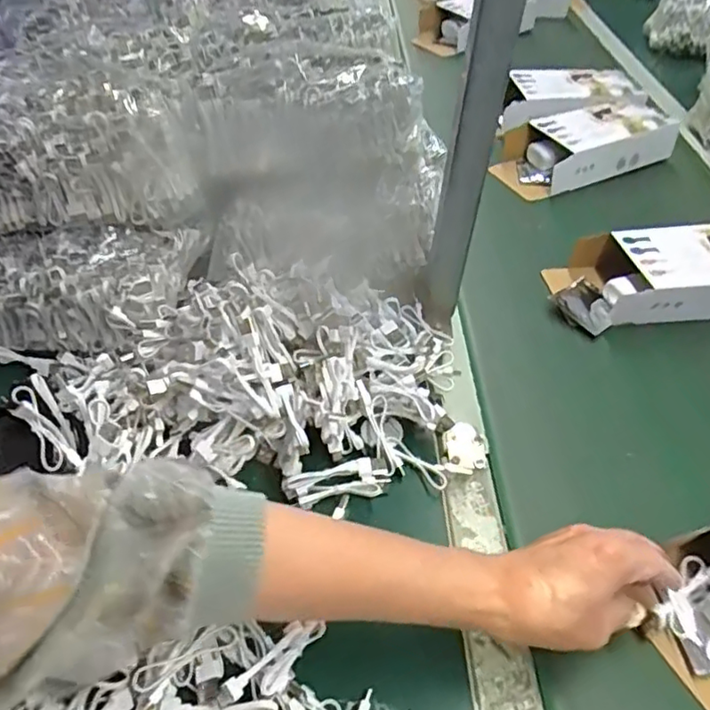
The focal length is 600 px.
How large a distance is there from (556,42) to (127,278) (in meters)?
1.12

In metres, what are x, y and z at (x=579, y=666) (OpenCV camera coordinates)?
(0.153, 0.213, 0.411)

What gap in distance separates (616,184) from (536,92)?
202 mm

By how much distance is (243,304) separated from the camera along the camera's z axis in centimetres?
46.8

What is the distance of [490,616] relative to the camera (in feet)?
1.07

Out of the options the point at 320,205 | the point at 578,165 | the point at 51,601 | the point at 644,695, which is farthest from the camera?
the point at 578,165

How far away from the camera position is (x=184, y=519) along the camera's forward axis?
29.1cm

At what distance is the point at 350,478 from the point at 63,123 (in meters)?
0.37

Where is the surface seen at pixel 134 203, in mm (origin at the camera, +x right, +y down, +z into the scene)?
(-190, -131, 519)

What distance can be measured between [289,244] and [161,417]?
0.23m

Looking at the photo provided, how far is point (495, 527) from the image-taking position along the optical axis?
45.4 cm

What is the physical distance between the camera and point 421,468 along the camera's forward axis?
0.47m

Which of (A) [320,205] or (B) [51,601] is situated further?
(A) [320,205]

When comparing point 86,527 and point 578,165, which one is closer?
point 86,527

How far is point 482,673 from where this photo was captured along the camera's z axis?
38.1 centimetres

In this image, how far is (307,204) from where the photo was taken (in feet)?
1.92

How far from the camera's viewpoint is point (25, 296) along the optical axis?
0.50 m

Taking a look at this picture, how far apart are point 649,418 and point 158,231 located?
481mm

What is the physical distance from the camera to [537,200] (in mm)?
771

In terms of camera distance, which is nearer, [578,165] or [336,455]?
[336,455]

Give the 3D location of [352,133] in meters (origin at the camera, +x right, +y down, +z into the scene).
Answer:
(-0.002, -0.207, 0.563)

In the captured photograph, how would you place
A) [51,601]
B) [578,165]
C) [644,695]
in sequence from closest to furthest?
1. [51,601]
2. [644,695]
3. [578,165]

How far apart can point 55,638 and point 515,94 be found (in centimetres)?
88.4
